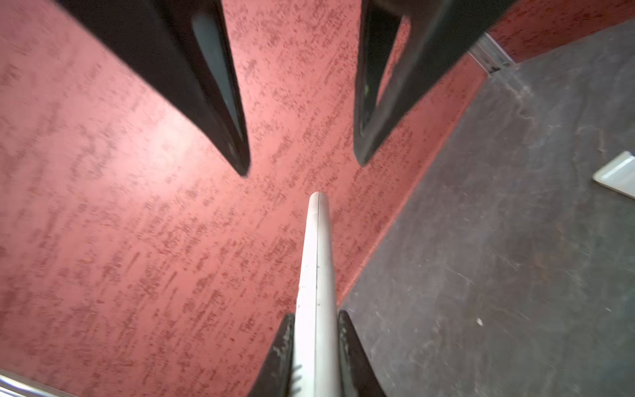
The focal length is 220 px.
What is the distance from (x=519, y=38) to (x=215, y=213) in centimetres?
76.2

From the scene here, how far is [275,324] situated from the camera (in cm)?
58.3

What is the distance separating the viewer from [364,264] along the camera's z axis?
0.590 m

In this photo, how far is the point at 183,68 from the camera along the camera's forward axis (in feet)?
0.177

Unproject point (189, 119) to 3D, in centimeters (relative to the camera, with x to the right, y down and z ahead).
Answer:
(-3.9, -2.3, 6.9)

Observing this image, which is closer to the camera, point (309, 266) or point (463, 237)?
point (309, 266)

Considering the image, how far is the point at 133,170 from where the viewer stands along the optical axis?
1.543 ft

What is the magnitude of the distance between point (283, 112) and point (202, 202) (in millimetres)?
262

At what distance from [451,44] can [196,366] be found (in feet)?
2.475

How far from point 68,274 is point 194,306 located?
0.880ft

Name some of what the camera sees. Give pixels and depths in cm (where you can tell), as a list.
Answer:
- long white remote control [317, 257]: 10.6 cm
- small white cover [619, 174]

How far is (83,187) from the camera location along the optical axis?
1.513 ft

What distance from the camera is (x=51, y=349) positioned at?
509 mm

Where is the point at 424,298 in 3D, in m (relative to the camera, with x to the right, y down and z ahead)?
(0.182, 0.158, 0.371)

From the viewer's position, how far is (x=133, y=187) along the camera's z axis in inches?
18.72

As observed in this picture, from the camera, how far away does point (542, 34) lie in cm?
45.5

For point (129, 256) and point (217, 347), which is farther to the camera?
point (217, 347)

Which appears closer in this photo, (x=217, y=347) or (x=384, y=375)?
(x=384, y=375)
